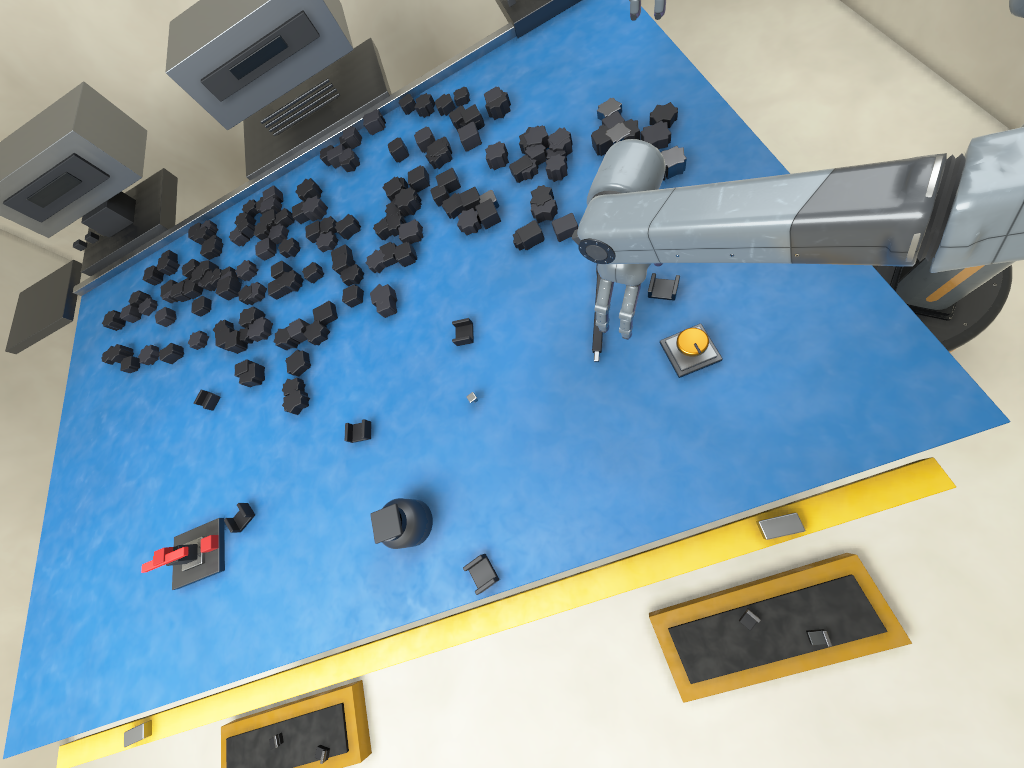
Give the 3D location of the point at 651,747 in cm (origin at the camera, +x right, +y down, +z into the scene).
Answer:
(40.6, 105.8, 113.6)

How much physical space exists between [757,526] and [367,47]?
176.2 cm

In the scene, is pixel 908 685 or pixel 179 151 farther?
pixel 179 151

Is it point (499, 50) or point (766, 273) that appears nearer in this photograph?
point (766, 273)

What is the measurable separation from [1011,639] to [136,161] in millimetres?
2914

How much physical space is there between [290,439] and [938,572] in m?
1.75

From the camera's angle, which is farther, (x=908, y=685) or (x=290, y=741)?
(x=290, y=741)

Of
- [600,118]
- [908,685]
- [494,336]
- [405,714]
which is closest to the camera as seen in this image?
[494,336]

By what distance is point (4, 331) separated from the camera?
6.907ft

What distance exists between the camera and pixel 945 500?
110.8cm

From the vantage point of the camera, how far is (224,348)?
109.3 cm

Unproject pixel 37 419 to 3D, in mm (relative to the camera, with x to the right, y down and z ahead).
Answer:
(-2537, 190, 2086)

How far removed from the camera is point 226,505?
0.94 meters

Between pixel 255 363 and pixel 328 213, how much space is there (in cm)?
49.3

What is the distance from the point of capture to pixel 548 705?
1244mm

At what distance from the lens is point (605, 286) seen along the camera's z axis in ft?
2.12

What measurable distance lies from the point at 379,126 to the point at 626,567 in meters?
1.37

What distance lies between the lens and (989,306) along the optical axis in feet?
3.28

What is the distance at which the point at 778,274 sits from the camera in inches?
28.17

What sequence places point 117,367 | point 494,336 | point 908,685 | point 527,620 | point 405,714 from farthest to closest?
point 405,714 > point 117,367 > point 908,685 > point 494,336 > point 527,620

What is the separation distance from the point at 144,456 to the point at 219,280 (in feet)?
1.76

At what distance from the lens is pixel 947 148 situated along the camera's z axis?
139.6 centimetres

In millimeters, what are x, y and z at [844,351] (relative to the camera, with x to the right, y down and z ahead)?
(550, -54, 645)
